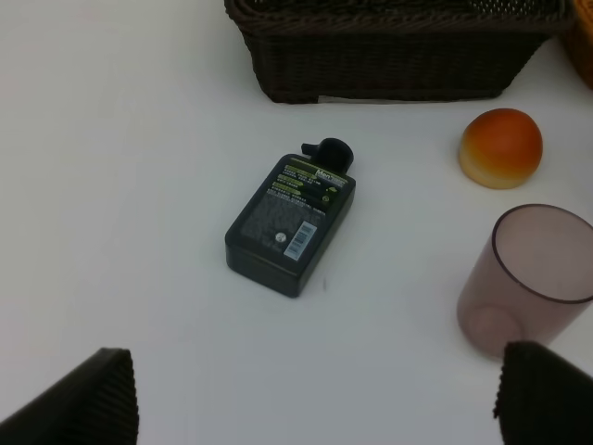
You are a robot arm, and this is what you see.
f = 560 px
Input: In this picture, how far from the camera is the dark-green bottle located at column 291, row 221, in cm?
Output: 40.6
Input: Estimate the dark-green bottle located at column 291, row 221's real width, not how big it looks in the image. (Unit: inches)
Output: 2.6
